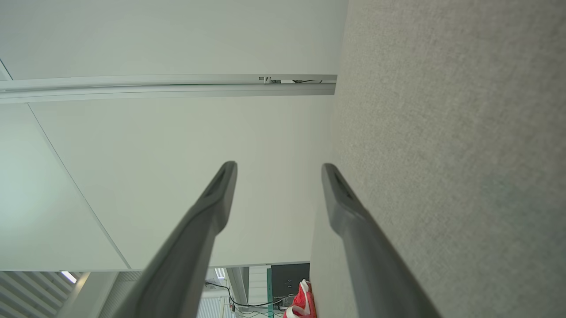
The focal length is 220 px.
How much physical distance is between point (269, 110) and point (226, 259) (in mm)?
894

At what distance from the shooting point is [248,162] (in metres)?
0.828

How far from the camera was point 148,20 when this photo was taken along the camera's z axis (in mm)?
549

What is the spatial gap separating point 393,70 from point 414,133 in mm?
64

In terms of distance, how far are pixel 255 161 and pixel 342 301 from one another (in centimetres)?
56.9

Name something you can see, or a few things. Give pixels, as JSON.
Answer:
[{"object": "garment", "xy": [303, 304]}]

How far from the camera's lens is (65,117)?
67.7 centimetres

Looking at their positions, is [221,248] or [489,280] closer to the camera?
[489,280]

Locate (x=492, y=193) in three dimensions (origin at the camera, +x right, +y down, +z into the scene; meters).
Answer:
(0.115, 0.020, 0.113)

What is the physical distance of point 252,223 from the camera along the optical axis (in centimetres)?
103.3

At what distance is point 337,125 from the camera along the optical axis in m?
0.359

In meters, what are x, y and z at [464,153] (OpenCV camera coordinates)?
(0.111, -0.002, 0.128)

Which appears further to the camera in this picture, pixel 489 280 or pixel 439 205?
pixel 439 205

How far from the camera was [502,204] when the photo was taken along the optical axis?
0.355ft

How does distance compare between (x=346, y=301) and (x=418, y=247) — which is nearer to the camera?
(x=418, y=247)

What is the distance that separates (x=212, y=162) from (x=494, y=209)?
2.619 ft

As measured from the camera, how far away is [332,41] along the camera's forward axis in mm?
614

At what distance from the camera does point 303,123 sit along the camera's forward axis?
756mm
